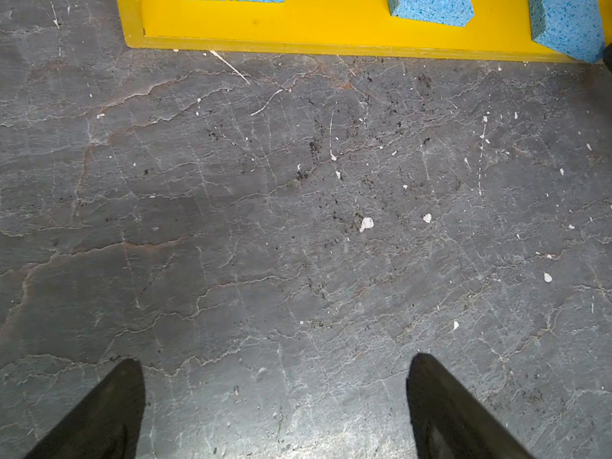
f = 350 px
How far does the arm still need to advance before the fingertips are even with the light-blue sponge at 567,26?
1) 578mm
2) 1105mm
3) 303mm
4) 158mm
3) 303mm
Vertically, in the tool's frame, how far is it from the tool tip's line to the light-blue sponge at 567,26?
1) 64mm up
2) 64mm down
1) 64mm up
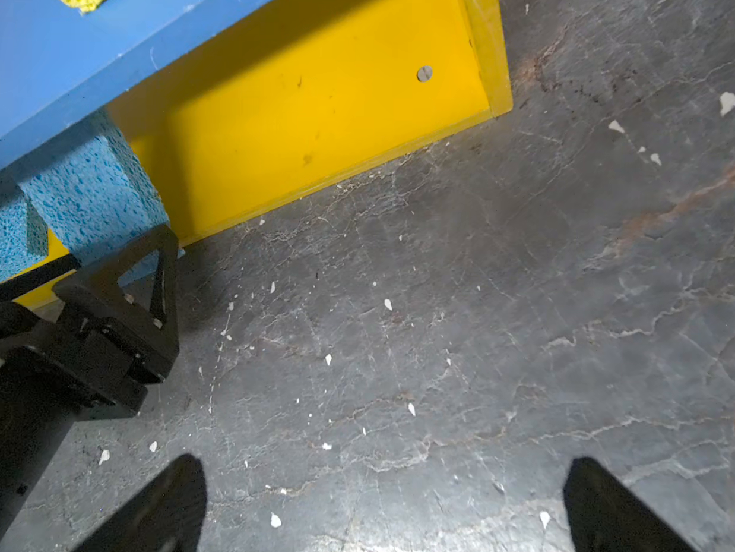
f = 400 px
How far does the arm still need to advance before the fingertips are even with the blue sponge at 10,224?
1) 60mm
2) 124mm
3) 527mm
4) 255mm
4) 255mm
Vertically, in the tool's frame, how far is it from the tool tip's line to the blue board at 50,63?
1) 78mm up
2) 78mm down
1) 78mm up
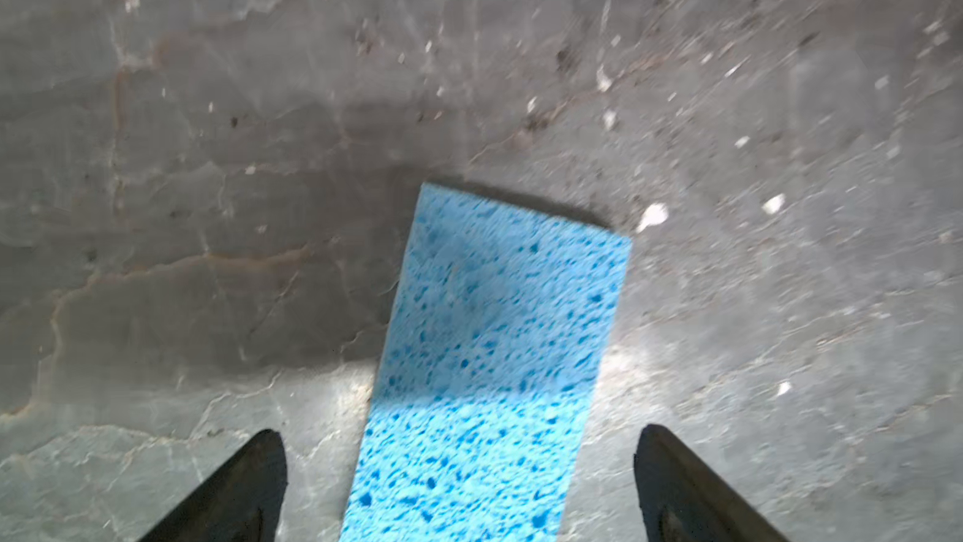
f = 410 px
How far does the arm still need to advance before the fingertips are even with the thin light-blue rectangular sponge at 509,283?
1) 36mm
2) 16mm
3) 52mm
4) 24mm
3) 52mm
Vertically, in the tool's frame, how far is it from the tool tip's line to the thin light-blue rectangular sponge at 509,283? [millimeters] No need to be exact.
10mm up
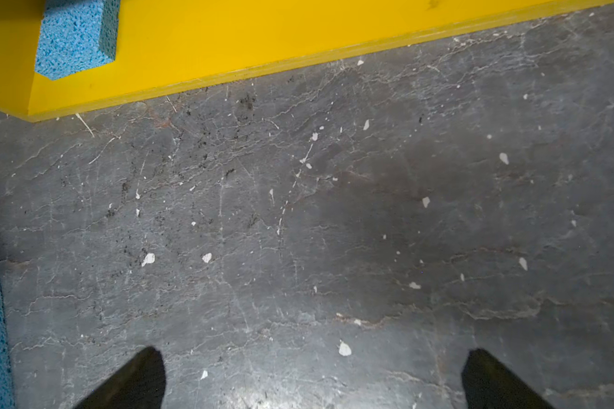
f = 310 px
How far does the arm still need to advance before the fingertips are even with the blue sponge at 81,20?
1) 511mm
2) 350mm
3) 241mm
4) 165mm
3) 241mm
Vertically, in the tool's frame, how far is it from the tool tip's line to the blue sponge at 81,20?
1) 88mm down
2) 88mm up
2) 88mm up
